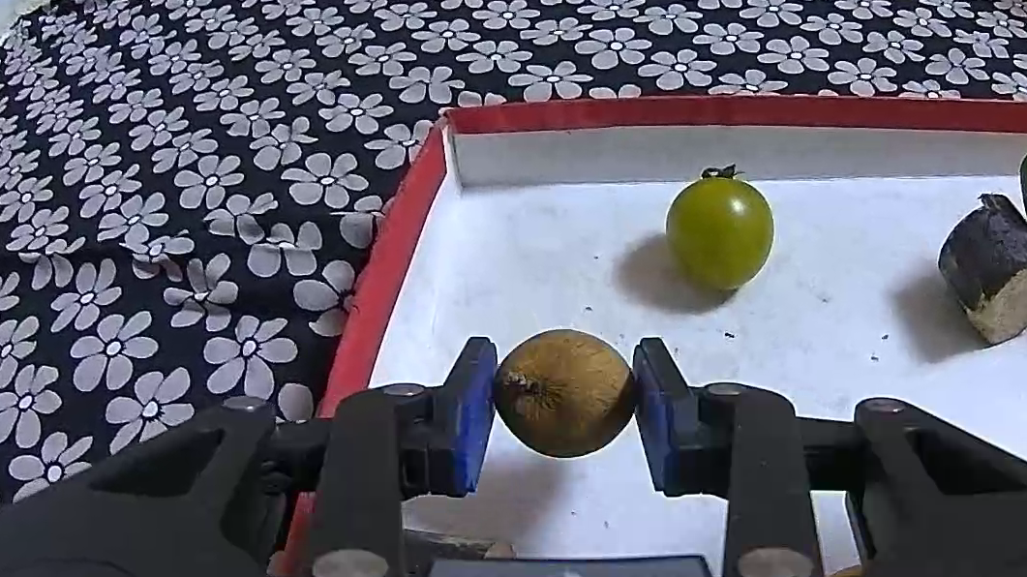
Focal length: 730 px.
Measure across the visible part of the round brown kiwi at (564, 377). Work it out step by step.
Real size ≈ 2.7 cm
Opposite edges: (564, 329), (564, 458)
Size in the image = 458 - 329 = 129 px
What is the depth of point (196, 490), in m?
0.071
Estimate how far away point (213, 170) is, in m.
0.306
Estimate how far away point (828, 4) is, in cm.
40.7
